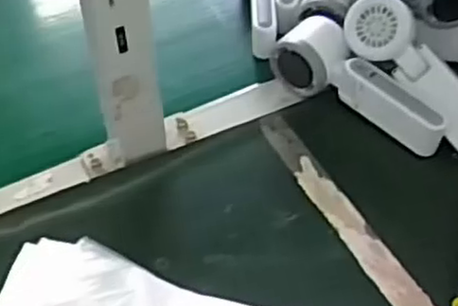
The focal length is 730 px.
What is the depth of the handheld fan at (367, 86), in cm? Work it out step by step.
Opposite edges: (292, 30), (432, 155)
Physical size ~ 16.6 cm
Apparent size = sqrt((432 - 292)**2 + (155 - 30)**2) = 188 px
Distance = focal length * physical size / apparent size = 730 * 16.6 / 188 = 64.5 cm
